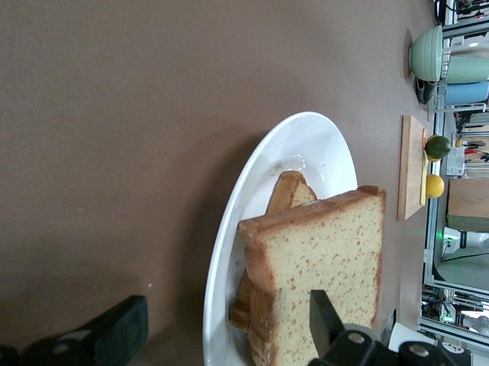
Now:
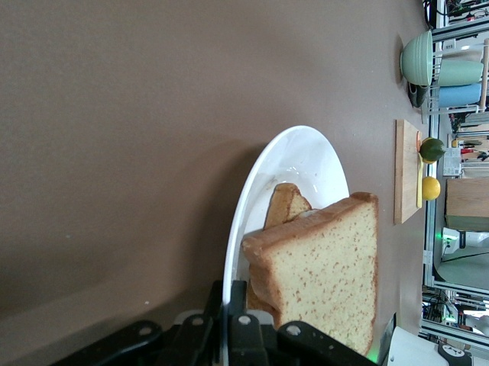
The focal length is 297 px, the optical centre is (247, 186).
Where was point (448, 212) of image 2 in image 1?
[450, 212]
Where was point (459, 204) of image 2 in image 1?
[461, 204]
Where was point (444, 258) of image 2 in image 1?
[444, 258]
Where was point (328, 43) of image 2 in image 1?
[339, 31]
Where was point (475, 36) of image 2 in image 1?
[484, 34]
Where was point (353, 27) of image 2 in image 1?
[364, 17]
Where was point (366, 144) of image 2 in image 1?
[373, 138]
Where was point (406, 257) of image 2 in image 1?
[407, 254]
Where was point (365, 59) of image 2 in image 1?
[375, 51]
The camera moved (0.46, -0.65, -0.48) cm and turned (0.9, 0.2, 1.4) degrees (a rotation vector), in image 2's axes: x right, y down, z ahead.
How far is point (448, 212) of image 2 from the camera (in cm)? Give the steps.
Match in image 1: (450, 212)
Lens distortion: small
Without the rotation = (450, 212) rotated by (-0.9, -0.2, -1.4) degrees = (449, 212)
Disparity in x = 449 - 448 = 1 px, too small to triangulate
Depth by eye: about 229.9 cm
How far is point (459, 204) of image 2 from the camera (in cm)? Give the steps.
Match in image 1: (461, 204)
Lens distortion: small
Without the rotation = (461, 204) rotated by (-0.9, -0.2, -1.4) degrees = (460, 203)
Disparity in x = 460 - 459 = 1 px, too small to triangulate
Depth by eye: about 229.3 cm
